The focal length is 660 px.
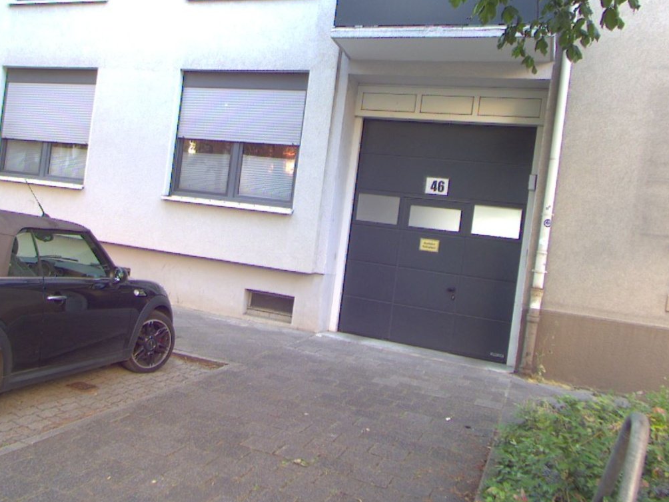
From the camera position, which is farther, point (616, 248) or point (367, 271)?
point (367, 271)

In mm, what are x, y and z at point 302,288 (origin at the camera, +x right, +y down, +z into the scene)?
(-470, 504, 9290)

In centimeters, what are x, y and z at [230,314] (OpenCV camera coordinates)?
(-155, 91, 963)

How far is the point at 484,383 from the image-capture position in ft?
25.1

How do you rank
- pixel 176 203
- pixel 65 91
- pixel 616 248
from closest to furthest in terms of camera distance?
1. pixel 616 248
2. pixel 176 203
3. pixel 65 91

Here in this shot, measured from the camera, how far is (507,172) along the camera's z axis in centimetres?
909

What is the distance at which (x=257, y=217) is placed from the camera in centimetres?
939

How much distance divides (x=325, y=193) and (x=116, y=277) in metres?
4.08

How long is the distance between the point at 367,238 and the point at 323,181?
3.61ft

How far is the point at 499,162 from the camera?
9.11m

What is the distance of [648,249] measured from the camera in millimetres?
7968

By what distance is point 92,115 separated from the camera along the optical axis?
33.9ft

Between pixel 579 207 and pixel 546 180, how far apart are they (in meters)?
0.47

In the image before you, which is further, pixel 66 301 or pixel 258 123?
pixel 258 123

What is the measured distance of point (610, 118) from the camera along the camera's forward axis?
26.7ft

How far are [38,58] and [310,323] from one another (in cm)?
647

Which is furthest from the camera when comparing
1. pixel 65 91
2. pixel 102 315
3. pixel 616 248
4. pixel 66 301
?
pixel 65 91

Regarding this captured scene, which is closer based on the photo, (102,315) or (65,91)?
(102,315)

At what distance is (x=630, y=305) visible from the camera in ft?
26.3

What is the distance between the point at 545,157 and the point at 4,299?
254 inches

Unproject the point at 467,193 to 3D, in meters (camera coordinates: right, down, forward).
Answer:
(1.79, -0.76, 9.23)

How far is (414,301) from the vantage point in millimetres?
9386

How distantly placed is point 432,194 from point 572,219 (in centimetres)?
188
